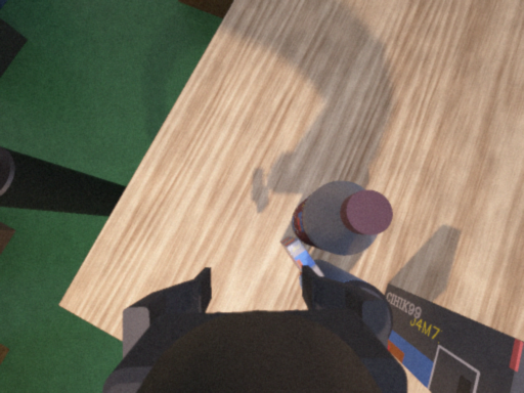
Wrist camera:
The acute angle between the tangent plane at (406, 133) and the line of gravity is 90 deg.
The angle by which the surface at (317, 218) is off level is 58 deg.
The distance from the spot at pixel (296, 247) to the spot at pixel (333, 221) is 46 mm.
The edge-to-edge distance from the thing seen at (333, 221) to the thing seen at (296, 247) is 9 mm.
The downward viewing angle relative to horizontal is 81 deg.
